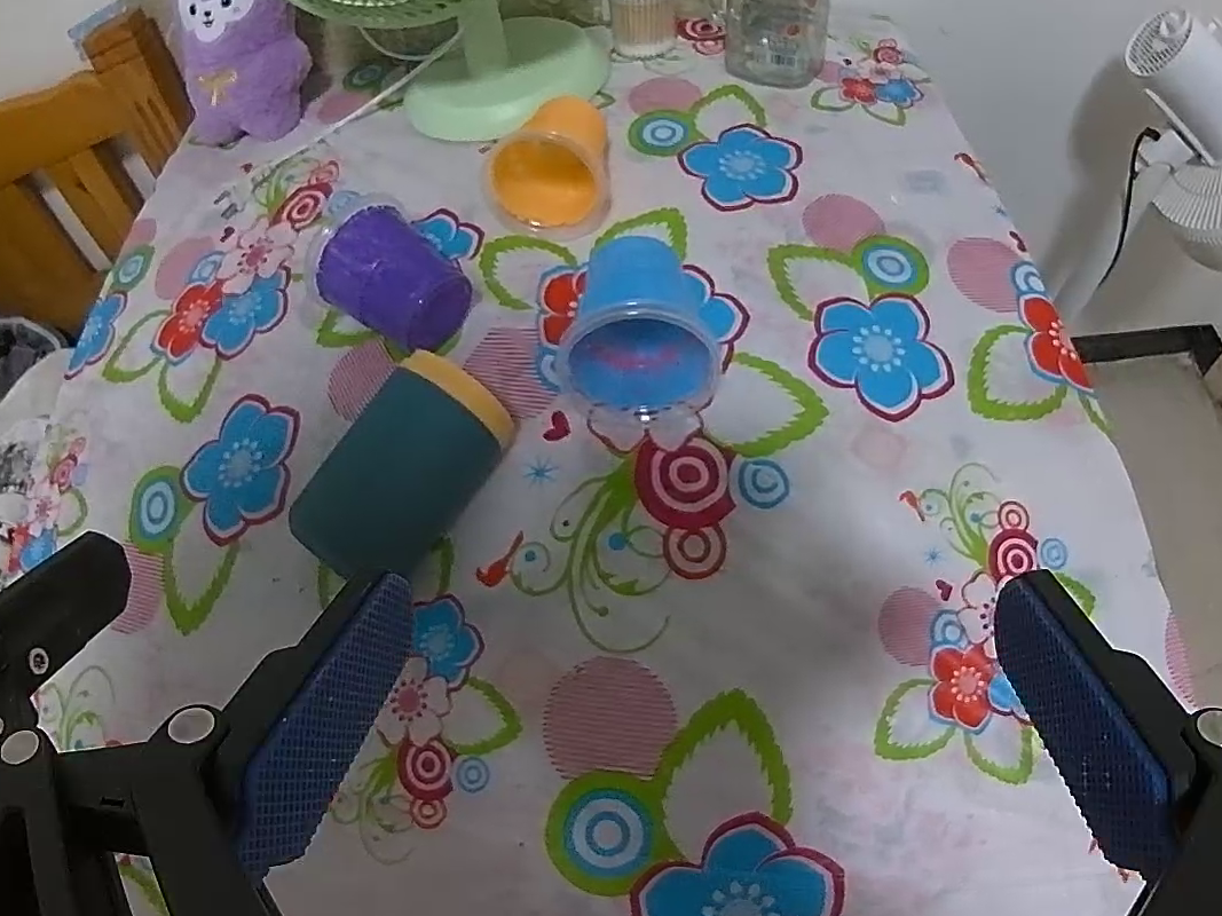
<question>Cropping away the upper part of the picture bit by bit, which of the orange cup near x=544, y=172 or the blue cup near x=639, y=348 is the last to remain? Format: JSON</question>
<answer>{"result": "the blue cup"}</answer>
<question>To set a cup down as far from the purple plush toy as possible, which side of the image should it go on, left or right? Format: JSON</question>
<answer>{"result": "right"}</answer>
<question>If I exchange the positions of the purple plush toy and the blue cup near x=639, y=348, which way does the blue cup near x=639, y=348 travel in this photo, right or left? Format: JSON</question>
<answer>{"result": "left"}</answer>
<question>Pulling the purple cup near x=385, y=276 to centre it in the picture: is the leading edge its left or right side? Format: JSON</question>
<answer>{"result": "right"}</answer>
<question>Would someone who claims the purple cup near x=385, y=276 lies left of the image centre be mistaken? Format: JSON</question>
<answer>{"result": "no"}</answer>
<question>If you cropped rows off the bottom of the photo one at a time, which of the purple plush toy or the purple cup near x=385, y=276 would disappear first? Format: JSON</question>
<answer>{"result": "the purple cup"}</answer>
